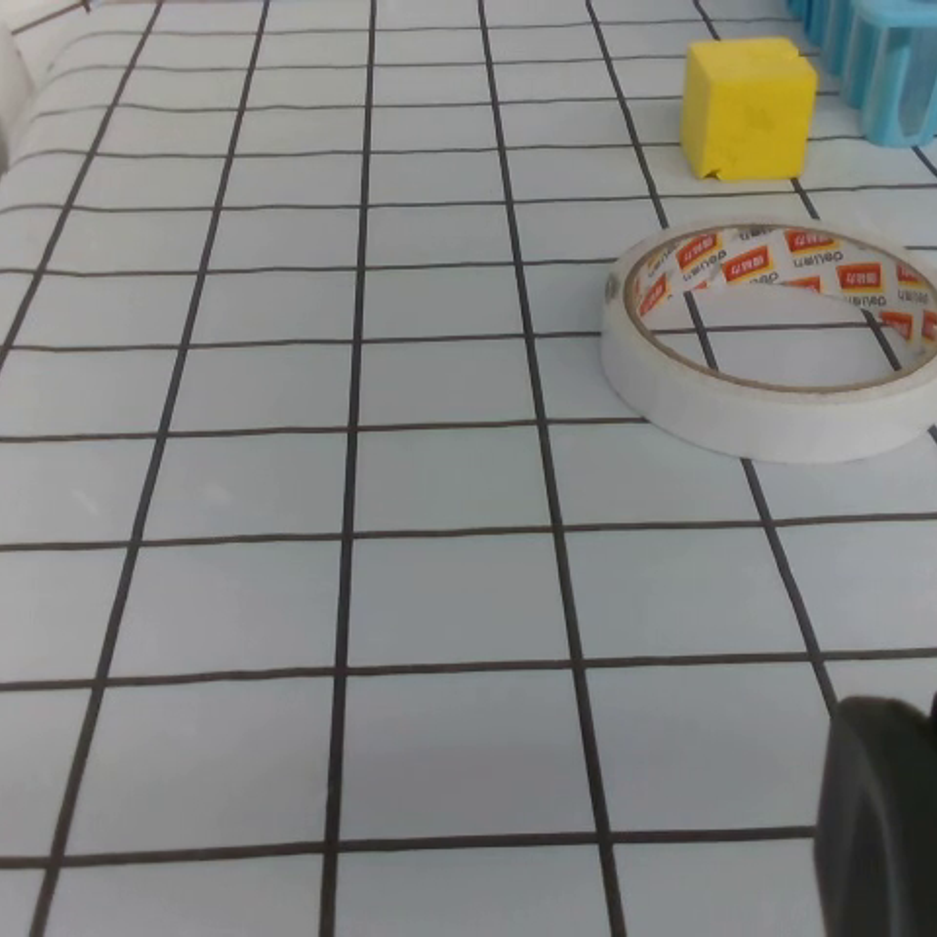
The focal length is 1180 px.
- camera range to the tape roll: 35 centimeters
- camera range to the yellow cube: 41 centimeters
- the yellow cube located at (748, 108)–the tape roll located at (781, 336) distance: 10 centimeters
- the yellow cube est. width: 5 centimeters
